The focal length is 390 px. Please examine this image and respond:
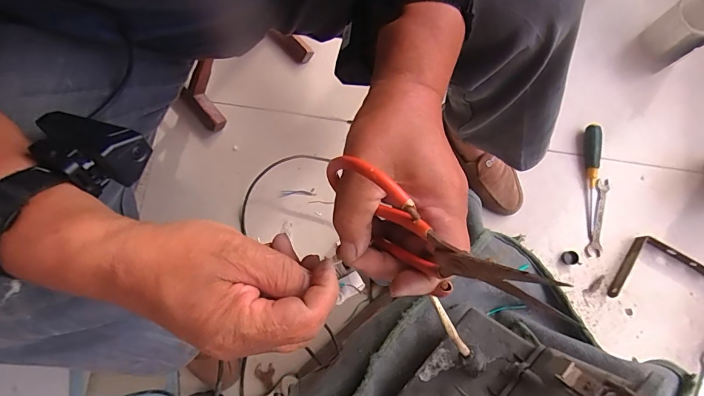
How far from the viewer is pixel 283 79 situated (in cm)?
83.2

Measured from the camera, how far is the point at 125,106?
15.28 inches

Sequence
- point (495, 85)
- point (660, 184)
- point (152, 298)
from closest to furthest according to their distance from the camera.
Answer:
1. point (152, 298)
2. point (495, 85)
3. point (660, 184)

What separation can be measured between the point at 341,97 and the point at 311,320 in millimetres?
668

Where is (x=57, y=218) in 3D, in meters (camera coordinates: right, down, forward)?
(-0.162, 0.011, 0.217)

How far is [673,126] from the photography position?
843 millimetres

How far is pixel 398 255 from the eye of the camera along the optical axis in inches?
10.08

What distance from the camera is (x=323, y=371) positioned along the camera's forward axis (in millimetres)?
518

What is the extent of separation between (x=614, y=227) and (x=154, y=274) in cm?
84.7

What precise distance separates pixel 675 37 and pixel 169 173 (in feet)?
3.538

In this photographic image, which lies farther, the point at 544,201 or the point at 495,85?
the point at 544,201

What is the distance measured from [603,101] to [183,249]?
93.2cm

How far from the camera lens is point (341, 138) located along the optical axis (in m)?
0.829

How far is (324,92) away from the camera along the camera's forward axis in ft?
2.733

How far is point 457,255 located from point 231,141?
708mm

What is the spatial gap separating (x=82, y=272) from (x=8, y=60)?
0.219 m

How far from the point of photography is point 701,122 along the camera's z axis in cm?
85.2

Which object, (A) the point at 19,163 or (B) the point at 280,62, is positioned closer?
(A) the point at 19,163

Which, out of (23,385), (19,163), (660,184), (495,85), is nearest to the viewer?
(19,163)

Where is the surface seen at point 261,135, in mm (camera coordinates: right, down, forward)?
(-190, -132, 828)

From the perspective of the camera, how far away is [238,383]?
71.5 centimetres

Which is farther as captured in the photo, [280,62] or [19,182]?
[280,62]

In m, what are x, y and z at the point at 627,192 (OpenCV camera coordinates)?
(0.557, -0.012, 0.797)
